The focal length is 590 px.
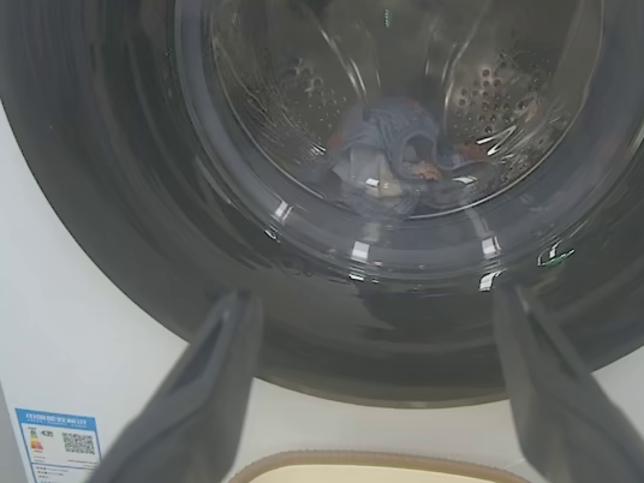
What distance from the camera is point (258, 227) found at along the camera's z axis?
41.5cm

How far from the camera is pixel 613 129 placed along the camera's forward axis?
1.188ft

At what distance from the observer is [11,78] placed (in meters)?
0.336

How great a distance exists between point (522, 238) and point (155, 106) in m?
0.266

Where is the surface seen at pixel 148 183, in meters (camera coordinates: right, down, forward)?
(-0.107, -0.036, 0.383)

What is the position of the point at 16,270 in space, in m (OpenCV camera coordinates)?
(-0.219, 0.022, 0.452)

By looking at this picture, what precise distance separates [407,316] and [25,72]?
0.277m

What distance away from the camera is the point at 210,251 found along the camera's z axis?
40.2 cm

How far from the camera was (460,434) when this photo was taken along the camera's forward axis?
1.674 ft

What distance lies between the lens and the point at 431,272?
0.429m

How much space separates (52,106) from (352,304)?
22.3 cm

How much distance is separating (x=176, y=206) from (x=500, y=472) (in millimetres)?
351

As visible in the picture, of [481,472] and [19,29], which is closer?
[19,29]

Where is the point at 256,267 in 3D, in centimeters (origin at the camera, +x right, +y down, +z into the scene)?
(-4.2, 1.8, 40.9)

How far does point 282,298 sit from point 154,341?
12.6cm

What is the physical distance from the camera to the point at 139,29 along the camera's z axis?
1.172ft

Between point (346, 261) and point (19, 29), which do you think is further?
point (346, 261)

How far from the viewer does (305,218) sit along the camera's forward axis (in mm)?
423

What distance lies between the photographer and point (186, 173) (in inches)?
15.45

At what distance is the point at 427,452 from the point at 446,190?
24.4 cm
